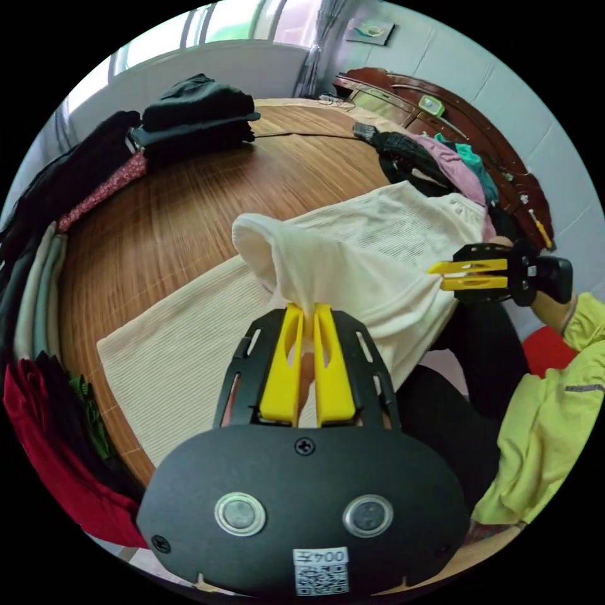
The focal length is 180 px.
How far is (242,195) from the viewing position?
274 millimetres

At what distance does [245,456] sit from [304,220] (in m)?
0.282

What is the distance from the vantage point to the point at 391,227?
0.297m

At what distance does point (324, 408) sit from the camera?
0.208 feet

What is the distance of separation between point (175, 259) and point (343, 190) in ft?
1.161

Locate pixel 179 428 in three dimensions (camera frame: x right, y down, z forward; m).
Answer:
(-0.145, 0.137, 0.144)

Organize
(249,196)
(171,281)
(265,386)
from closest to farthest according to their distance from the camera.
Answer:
(265,386) < (171,281) < (249,196)

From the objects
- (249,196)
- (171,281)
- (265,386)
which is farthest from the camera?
(249,196)

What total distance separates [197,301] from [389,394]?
0.222 m

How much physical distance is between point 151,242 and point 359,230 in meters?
0.343

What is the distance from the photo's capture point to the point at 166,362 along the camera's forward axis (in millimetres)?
166

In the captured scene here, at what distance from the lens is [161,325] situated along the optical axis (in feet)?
0.583

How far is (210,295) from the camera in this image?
0.671 ft

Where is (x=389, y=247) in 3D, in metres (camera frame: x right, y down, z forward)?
(0.148, -0.108, 0.285)

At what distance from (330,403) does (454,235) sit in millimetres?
531

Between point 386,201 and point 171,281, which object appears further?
point 386,201

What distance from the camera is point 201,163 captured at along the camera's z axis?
292 millimetres

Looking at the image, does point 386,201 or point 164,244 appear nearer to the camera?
point 164,244

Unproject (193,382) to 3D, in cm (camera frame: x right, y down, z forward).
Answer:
(-12.8, 8.4, 16.7)

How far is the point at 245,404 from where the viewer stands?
0.204 feet

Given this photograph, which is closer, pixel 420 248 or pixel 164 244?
pixel 164 244

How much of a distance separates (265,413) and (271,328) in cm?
4.8

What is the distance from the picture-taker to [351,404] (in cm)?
6.4
